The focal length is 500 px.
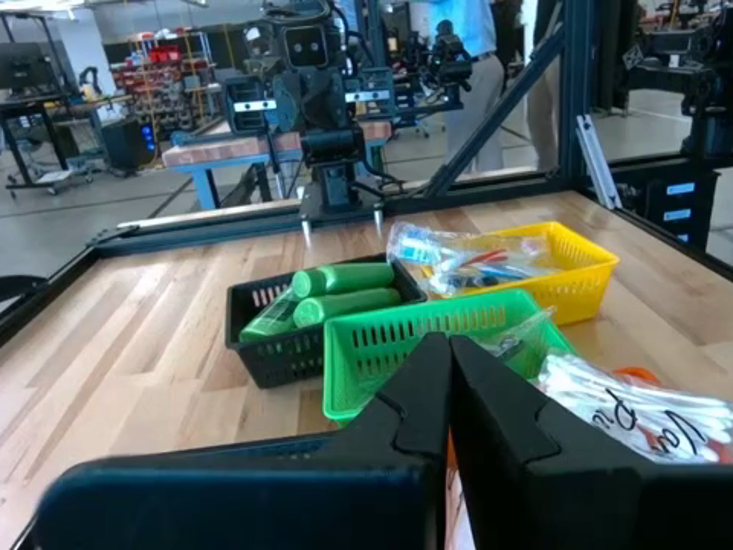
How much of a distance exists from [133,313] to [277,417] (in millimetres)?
282

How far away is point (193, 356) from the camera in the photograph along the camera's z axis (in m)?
0.465

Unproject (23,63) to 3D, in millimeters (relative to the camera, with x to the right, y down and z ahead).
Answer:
(-2723, -1686, 4135)

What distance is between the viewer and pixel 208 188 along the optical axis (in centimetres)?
180.0

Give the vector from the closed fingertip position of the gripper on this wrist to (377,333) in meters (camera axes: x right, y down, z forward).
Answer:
(-0.009, 0.024, 0.267)

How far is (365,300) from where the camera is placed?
0.404 metres

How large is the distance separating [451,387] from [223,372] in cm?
38.4

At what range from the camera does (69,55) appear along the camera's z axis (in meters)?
4.187

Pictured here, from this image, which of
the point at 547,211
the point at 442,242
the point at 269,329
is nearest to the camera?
the point at 269,329

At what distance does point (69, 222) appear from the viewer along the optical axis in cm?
414.0

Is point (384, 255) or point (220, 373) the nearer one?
point (220, 373)

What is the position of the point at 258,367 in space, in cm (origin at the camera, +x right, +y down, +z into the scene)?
(-8.1, 7.1, 38.4)

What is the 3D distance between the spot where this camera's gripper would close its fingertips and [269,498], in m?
0.077

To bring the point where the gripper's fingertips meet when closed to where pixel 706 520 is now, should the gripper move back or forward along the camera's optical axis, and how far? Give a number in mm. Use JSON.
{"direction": "back", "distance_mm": 74}

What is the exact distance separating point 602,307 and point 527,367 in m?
0.183

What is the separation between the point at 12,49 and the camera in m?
4.095

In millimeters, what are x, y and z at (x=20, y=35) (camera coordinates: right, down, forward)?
(-2786, -1932, 4198)

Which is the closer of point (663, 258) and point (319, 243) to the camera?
point (663, 258)

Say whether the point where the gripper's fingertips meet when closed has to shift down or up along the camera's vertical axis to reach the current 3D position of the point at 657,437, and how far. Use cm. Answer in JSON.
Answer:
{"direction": "down", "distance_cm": 5.1}

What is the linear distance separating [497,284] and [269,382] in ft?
0.662

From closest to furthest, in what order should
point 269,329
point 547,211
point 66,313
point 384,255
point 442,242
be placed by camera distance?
point 269,329
point 442,242
point 384,255
point 66,313
point 547,211

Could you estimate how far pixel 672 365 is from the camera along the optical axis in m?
0.351

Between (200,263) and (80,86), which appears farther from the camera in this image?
(80,86)

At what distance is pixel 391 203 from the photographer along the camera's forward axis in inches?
29.85

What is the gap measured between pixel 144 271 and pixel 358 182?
1.063 feet

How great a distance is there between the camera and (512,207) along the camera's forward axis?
2.364 feet

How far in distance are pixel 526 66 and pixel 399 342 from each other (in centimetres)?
50.0
